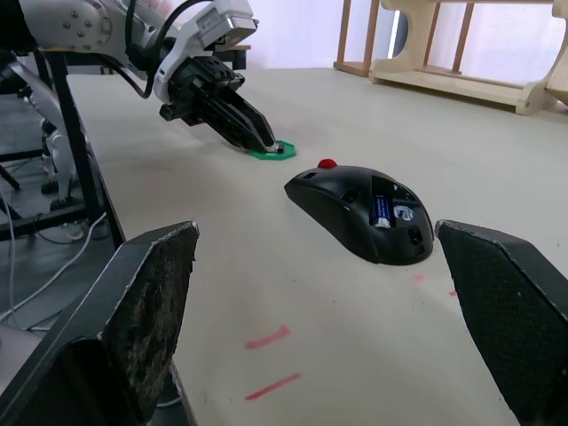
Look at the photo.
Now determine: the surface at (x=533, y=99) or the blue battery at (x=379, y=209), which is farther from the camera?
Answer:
surface at (x=533, y=99)
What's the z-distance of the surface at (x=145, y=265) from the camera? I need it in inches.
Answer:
3
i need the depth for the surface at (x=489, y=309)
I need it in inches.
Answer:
3
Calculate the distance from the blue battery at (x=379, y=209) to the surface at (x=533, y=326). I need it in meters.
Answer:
0.14
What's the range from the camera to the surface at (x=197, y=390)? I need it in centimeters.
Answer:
13
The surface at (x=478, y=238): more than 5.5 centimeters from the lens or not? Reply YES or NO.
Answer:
YES
